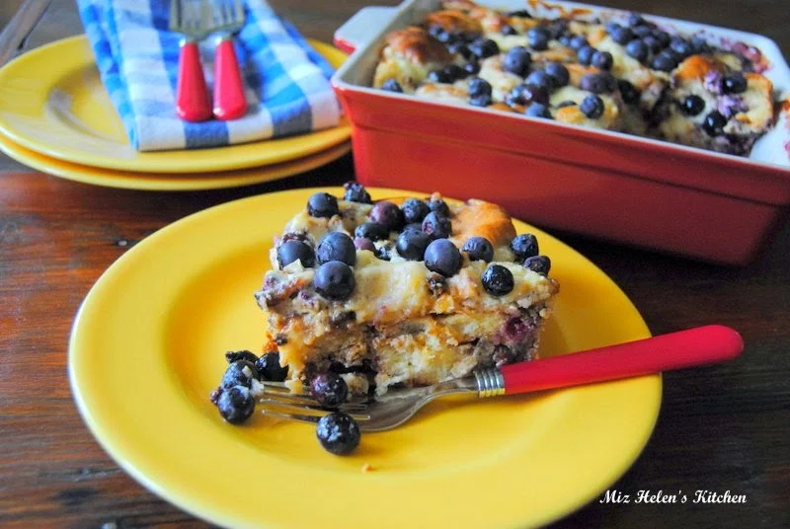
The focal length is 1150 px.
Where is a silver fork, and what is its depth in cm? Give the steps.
Pixel: (523, 376)
Edge pixels: (267, 412), (741, 340)
Size in the image = sqrt((741 - 267)^2 + (412 - 340)^2) = 479 px
True size: about 19.5 cm
Distance from the camera = focal length * true size / size in the image = 1150 * 19.5 / 479 = 46.8 cm
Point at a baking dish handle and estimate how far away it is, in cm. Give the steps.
Pixel: (362, 27)
Edge pixels: (336, 45), (395, 7)
Size in the image = sqrt((395 - 336)^2 + (45 - 7)^2) = 70 px
True size: about 4.2 cm
Distance from the camera = focal length * true size / size in the image = 1150 * 4.2 / 70 = 69.0 cm
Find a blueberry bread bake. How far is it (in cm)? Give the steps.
Pixel: (404, 289)
Edge pixels: (256, 295), (558, 286)
Size in the image = sqrt((558 - 256)^2 + (295 - 286)^2) = 302 px
True size: about 12.7 cm
Distance from the camera = focal length * true size / size in the image = 1150 * 12.7 / 302 = 48.4 cm
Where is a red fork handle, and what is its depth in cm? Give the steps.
Pixel: (626, 360)
Edge pixels: (504, 380), (743, 340)
Size in the image = sqrt((743 - 504)^2 + (380 - 340)^2) = 242 px
True size: about 9.9 cm
Distance from the camera = focal length * true size / size in the image = 1150 * 9.9 / 242 = 47.0 cm
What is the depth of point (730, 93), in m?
0.623
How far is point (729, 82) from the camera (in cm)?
62.2
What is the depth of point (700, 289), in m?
0.566
